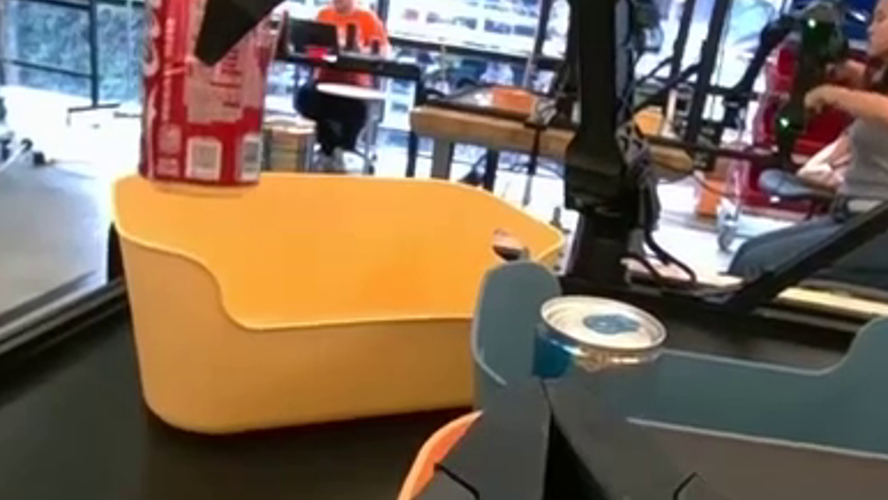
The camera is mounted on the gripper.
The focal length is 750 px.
> Would the blue soda can at (600, 335) mostly fit inside a crop of the image's right half?
yes
> If the wrist rolled 180 degrees so the camera is upside down, would the blue soda can at (600, 335) show up to the right or left of the red can at (201, 97)?
left
> In a horizontally flipped print of this photo, which half, right or left, should you tell a friend to check for the red can at (201, 97)?
right
